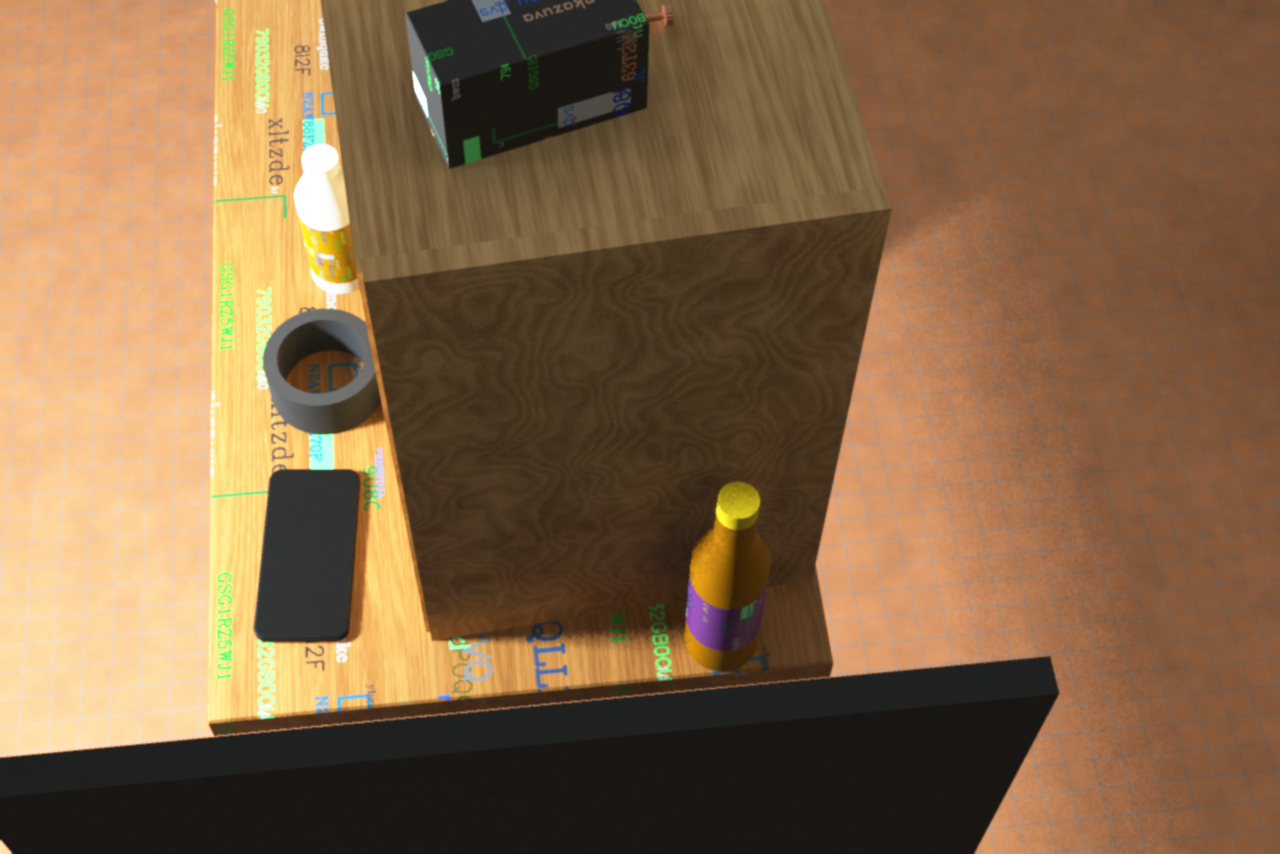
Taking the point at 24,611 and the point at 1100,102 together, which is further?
the point at 1100,102

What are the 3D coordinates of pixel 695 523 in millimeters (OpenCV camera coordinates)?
(42, 74, 1409)

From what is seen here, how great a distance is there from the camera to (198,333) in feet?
8.927

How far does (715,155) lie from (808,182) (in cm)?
6.0

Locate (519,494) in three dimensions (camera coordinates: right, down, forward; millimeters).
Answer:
(-86, 48, 1321)

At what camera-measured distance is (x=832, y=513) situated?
2.581 meters

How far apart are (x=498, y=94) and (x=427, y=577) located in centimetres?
45.3

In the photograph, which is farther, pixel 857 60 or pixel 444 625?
pixel 857 60

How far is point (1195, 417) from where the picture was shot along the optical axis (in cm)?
267.3

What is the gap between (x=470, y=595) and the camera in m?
1.442

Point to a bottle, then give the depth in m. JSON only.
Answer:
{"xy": [326, 220], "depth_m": 1.584}

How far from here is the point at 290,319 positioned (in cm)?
160.2

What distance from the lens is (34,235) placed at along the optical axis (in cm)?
280.9

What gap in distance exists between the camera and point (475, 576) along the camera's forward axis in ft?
4.648

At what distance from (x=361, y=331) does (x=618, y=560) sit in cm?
33.2

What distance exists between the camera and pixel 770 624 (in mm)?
1511

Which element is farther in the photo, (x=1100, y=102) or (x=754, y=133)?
(x=1100, y=102)

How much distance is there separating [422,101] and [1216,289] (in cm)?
194.4
